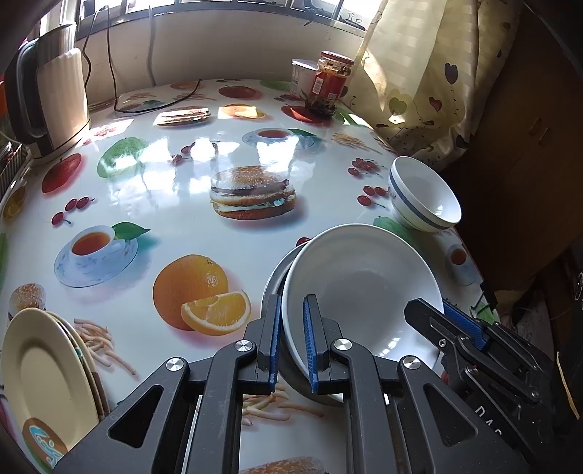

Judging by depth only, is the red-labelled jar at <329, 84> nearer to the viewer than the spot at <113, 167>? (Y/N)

N

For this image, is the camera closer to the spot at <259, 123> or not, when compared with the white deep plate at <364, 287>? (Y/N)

N

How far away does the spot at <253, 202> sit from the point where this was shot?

22.8cm

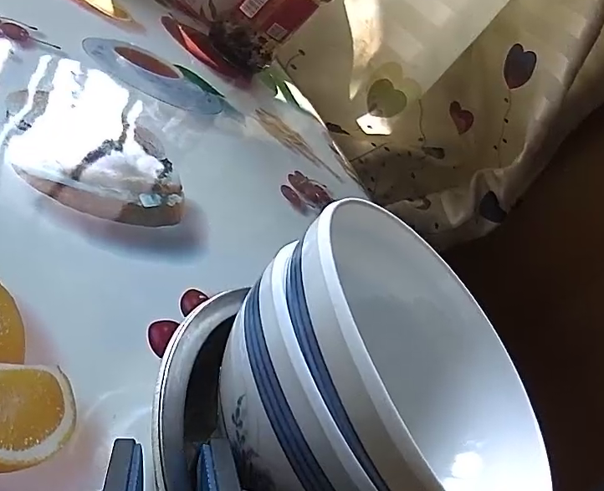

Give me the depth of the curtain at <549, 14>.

58.8cm

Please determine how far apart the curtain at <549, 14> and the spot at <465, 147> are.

24.7cm

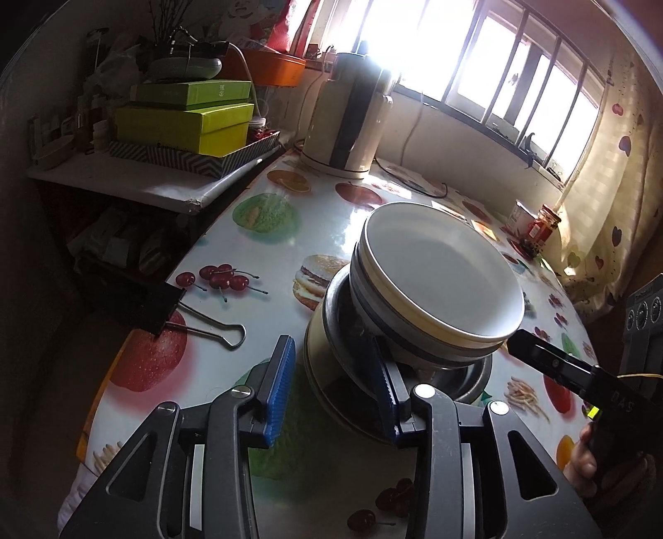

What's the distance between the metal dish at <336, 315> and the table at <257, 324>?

8.2cm

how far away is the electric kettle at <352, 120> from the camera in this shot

32.3cm

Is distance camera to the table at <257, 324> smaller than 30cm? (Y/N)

Y

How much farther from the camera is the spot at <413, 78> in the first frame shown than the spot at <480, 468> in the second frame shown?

21.9cm

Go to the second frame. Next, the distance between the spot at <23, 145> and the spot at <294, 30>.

32.2cm

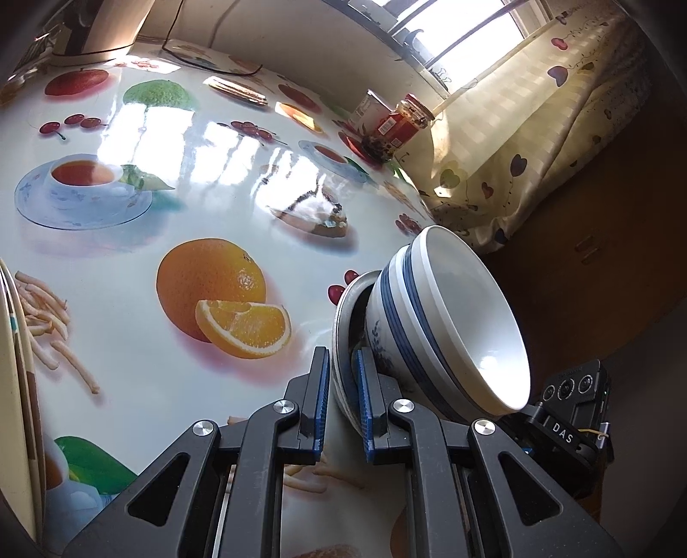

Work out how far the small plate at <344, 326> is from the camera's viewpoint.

12.5cm

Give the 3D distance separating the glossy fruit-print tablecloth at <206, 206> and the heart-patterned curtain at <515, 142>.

73.7cm

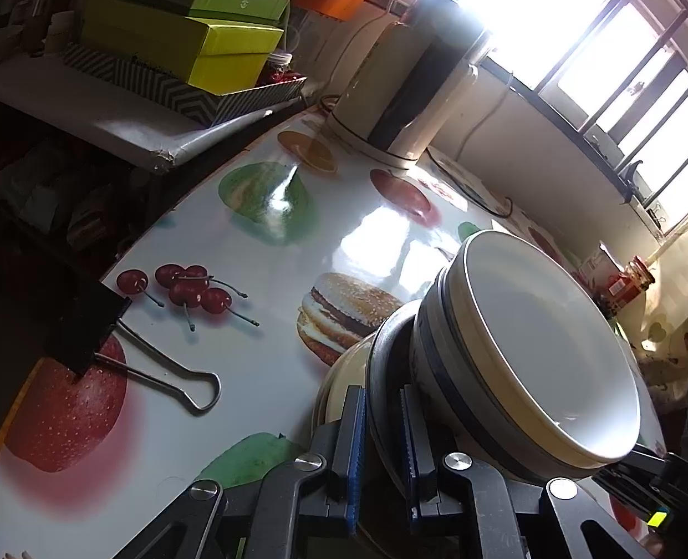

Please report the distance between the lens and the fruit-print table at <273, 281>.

21.2cm

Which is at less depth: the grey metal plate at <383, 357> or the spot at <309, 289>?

the grey metal plate at <383, 357>

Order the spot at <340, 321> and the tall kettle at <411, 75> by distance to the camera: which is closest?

the spot at <340, 321>

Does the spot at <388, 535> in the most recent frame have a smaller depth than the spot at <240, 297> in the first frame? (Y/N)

Y

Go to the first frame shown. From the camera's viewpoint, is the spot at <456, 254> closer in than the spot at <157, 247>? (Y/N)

N

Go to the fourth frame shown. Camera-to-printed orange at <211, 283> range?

13.0cm

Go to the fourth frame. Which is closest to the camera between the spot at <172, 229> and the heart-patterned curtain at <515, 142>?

the spot at <172, 229>

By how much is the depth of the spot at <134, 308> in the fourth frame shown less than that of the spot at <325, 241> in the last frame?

16.5cm

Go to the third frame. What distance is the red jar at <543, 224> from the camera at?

44.6cm

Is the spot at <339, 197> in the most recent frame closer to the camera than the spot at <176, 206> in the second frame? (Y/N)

N

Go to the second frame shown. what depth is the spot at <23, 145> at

18.4cm

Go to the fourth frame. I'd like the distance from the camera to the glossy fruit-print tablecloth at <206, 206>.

15.1cm

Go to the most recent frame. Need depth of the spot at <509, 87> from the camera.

54.9cm

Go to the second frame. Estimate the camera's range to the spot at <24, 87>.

20.8cm

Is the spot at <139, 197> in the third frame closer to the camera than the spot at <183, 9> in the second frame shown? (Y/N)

Y

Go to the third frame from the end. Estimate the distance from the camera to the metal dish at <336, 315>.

14.6cm

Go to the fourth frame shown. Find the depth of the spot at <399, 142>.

39.9cm

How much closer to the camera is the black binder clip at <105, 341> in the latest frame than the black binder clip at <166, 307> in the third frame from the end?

4.2cm

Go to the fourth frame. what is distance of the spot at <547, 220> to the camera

78.1cm

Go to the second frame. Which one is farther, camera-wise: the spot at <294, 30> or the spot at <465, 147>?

the spot at <465, 147>

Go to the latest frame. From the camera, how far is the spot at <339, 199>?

31.1cm

